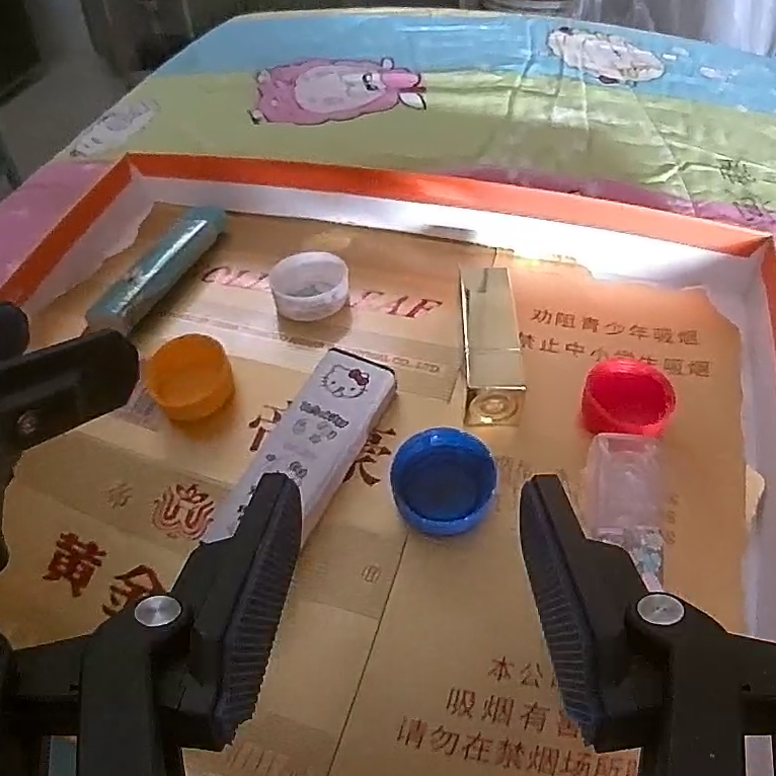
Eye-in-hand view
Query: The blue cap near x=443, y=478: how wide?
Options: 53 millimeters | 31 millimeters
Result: 31 millimeters
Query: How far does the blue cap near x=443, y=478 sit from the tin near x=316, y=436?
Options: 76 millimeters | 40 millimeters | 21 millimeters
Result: 40 millimeters
